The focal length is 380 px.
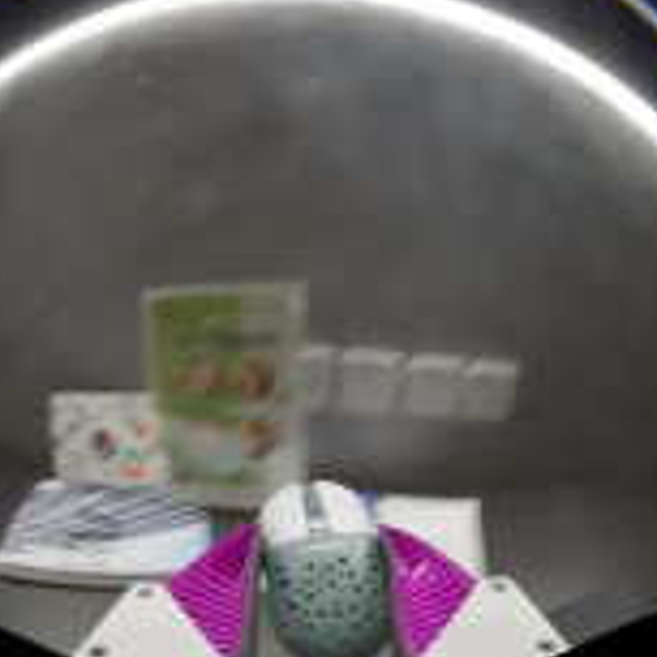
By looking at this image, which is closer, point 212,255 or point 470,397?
point 212,255

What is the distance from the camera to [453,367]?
22.02 inches

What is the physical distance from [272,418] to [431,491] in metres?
0.318

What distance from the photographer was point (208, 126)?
1.649 feet

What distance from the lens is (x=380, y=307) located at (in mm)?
549

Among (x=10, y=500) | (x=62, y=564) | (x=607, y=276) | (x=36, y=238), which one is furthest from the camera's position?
(x=607, y=276)

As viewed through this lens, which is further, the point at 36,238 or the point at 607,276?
the point at 607,276

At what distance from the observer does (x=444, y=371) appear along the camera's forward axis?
55.8 cm

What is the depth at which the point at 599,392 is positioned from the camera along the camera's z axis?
58.7cm

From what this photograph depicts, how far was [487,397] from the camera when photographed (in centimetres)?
56.9

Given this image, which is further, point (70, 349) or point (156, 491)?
point (70, 349)

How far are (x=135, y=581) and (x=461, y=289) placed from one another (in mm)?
592

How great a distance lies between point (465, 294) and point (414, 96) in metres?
0.335

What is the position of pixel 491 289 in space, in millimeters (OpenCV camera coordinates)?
(256, -68, 553)

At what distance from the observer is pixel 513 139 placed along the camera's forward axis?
52.4 centimetres

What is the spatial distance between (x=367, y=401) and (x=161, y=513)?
0.348 metres

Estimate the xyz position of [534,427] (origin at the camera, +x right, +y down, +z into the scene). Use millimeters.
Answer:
(374, 163, 586)

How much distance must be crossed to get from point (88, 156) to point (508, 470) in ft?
3.043

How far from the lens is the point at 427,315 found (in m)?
0.554

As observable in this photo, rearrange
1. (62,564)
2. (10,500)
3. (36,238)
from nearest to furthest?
(62,564) → (10,500) → (36,238)

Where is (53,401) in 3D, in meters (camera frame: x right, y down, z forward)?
(-0.452, 0.103, 0.489)

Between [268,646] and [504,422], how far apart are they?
1.654 ft

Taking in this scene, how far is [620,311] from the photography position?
1.865 ft
